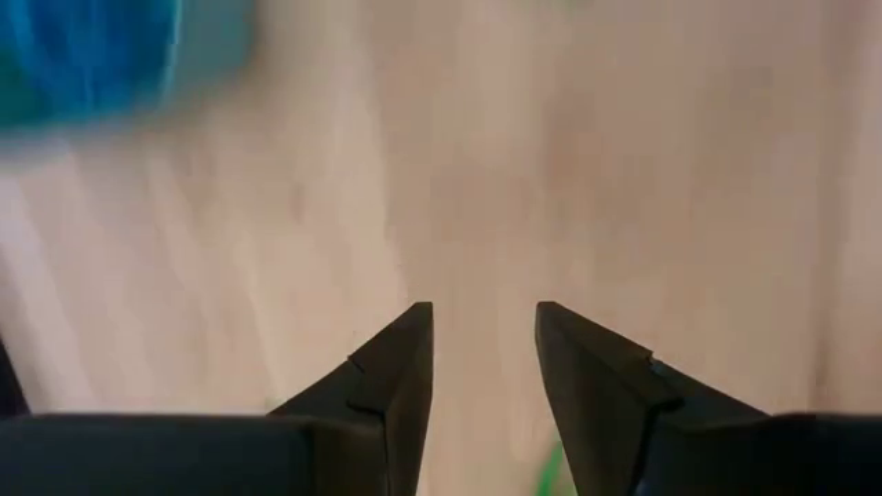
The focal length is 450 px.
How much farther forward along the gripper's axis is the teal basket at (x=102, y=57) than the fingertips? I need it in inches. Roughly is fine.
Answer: 5
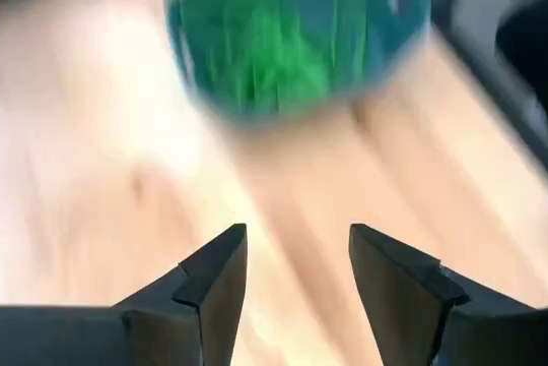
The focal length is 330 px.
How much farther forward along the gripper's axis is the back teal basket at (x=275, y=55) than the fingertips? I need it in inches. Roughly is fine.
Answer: 6
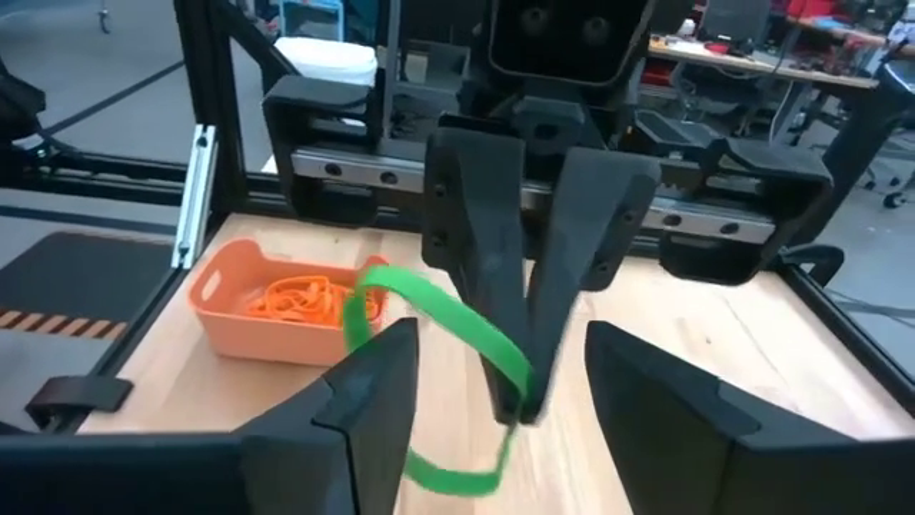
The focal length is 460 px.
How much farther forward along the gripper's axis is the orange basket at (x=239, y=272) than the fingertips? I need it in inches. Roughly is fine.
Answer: 11
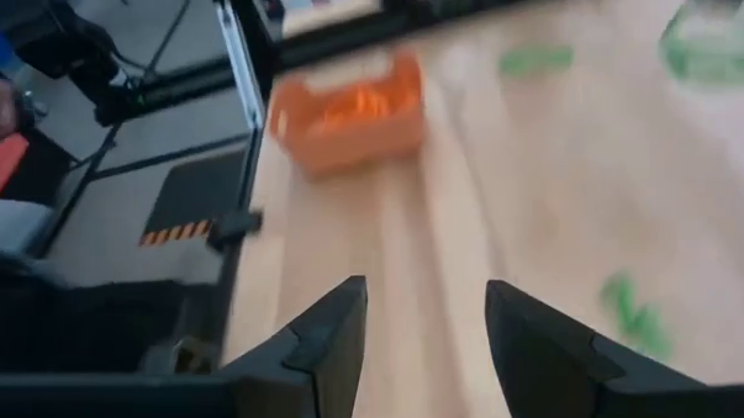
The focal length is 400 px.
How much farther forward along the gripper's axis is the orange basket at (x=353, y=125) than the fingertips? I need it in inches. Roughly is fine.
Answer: 11
